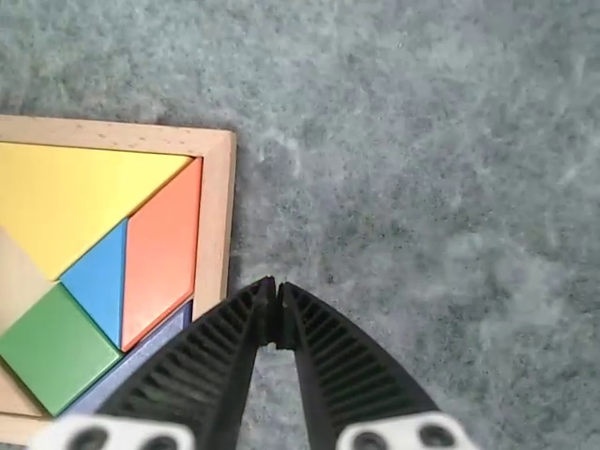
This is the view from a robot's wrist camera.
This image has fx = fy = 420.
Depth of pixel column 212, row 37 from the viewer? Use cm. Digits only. 15.6
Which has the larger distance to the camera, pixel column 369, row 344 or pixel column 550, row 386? pixel column 550, row 386
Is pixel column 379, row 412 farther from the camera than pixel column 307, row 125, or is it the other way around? pixel column 307, row 125
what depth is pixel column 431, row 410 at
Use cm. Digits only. 8.1
